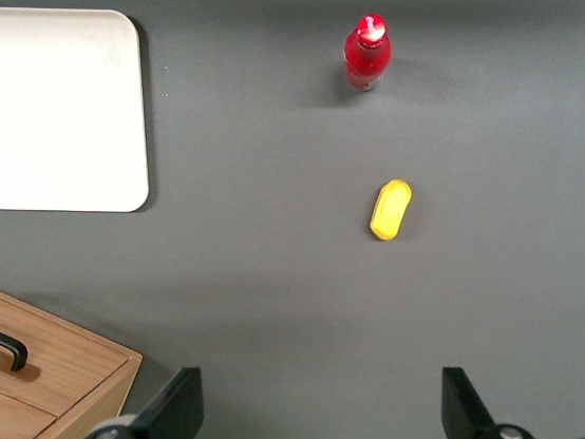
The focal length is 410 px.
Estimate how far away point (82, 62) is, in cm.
53.9
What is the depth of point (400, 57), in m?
0.541
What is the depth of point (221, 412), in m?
0.637
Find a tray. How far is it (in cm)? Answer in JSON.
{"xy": [63, 109], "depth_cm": 55.0}
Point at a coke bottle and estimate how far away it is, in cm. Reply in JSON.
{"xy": [366, 54], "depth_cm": 42.3}
